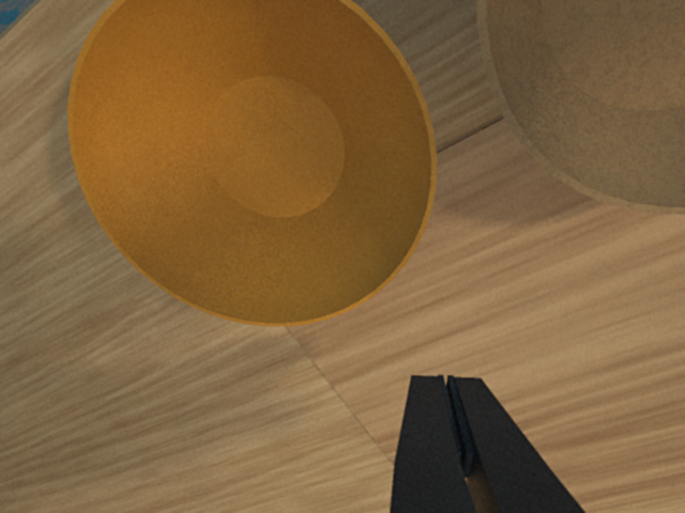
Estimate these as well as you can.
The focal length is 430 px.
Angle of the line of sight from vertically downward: 29 deg
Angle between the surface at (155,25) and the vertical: 39 deg
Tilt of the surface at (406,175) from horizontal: 50 deg
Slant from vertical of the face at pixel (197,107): 49 deg
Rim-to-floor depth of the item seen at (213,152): 3.0 cm
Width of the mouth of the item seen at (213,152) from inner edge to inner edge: 10.5 cm
